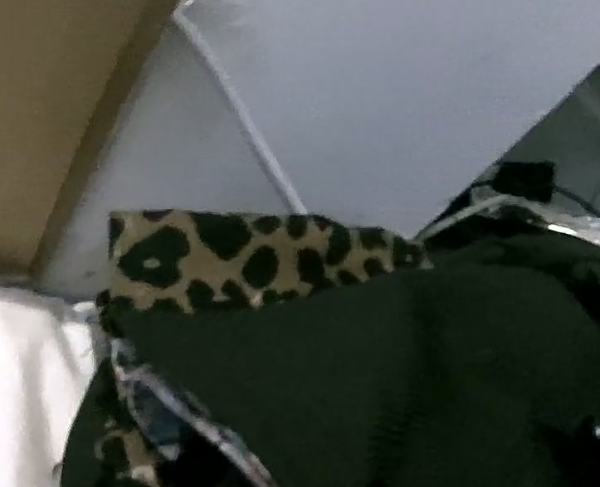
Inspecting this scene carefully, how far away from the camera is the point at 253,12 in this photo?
0.240m

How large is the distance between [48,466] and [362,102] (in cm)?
21.1

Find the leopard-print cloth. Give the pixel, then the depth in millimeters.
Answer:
[230,259], 243 millimeters

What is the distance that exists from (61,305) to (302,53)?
0.518ft

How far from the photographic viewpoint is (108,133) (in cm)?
24.1

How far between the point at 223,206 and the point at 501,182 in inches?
11.75

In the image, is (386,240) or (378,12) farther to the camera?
(386,240)

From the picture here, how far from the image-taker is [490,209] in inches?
18.79

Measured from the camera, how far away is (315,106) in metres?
0.279

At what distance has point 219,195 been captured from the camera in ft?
0.971

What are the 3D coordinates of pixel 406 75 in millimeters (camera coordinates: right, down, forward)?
(49, -79, 274)

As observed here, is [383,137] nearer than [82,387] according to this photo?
No

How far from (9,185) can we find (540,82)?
25.2 cm

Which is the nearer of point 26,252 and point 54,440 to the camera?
point 54,440

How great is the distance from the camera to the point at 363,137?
0.297 metres

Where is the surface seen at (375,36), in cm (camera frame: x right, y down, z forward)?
(3.3, -9.2, 25.8)

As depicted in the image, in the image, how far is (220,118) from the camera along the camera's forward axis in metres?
0.273

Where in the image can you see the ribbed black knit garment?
(354,367)

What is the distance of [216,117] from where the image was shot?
27.1 centimetres
